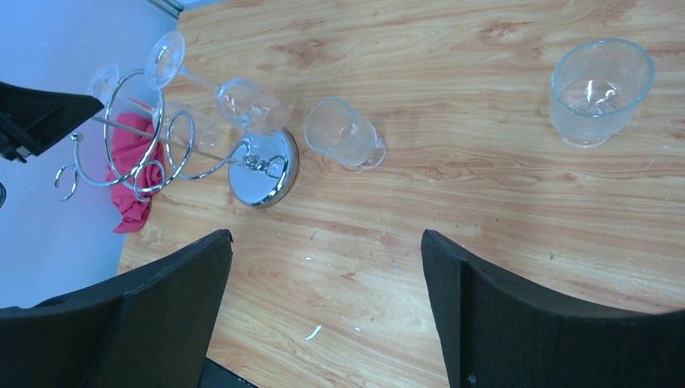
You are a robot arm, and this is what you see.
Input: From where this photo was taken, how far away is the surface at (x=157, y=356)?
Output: 8.9cm
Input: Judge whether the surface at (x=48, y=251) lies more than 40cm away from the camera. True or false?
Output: true
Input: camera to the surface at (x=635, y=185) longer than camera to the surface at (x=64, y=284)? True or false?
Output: false
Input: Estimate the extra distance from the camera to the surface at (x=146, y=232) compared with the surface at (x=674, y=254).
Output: 43.4cm
